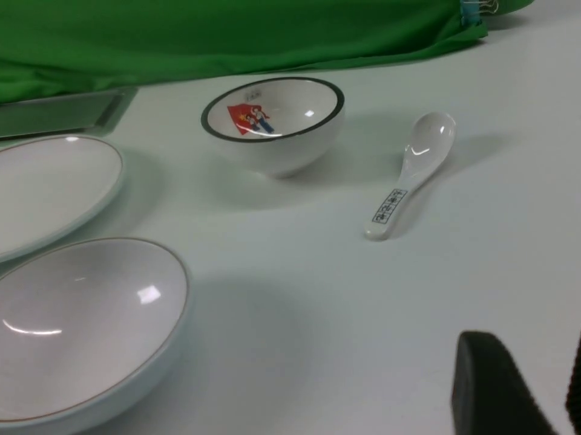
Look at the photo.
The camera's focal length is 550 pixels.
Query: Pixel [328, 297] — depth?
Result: Roughly 33.0 centimetres from the viewpoint.
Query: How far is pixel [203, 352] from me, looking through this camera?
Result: Approximately 31.3 centimetres.
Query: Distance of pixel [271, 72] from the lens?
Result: The depth is 63.4 centimetres.
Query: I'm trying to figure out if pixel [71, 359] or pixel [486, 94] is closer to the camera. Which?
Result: Pixel [71, 359] is closest.
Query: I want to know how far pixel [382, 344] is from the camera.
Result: Pixel [382, 344] sits about 29.4 centimetres away.
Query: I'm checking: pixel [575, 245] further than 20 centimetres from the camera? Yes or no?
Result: yes
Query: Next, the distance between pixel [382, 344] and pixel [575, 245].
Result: Close to 14.1 centimetres.
